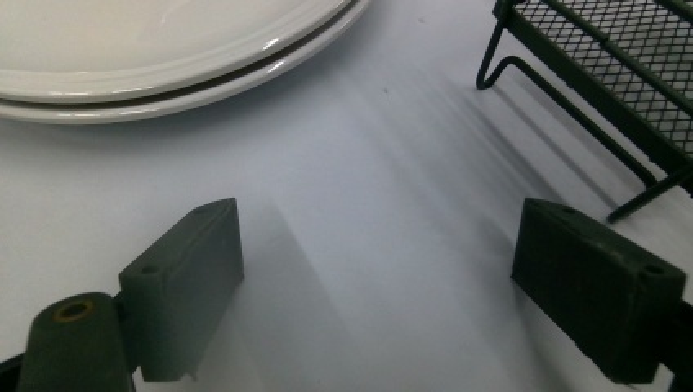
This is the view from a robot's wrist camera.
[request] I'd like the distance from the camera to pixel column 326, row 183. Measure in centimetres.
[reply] 11.7 cm
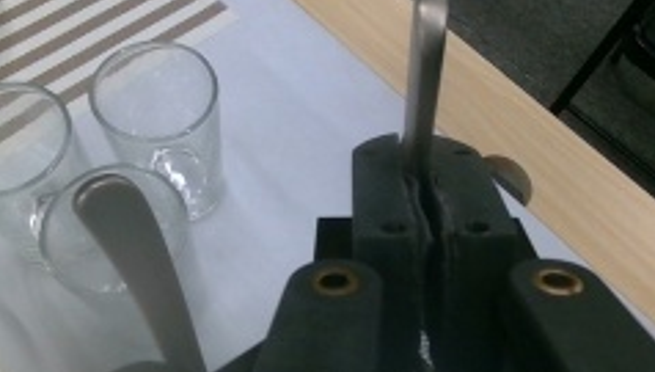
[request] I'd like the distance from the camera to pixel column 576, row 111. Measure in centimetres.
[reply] 127.8 cm
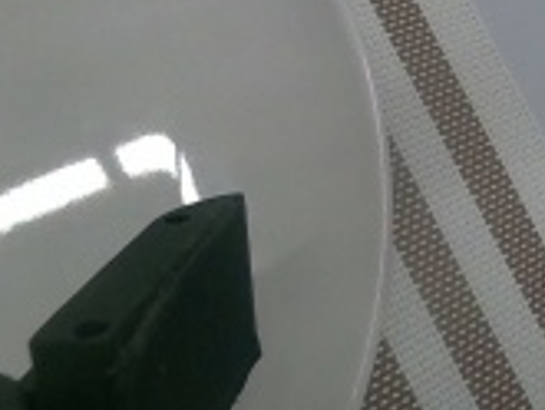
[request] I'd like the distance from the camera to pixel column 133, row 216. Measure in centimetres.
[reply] 13.9 cm
